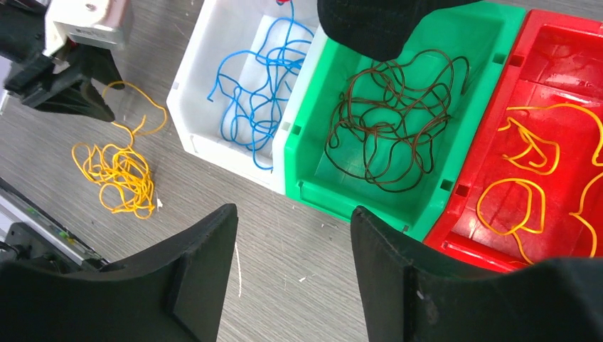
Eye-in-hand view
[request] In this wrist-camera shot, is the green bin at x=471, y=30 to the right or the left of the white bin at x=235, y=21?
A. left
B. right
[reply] B. right
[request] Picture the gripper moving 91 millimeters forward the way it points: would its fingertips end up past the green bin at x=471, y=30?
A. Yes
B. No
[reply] B. No
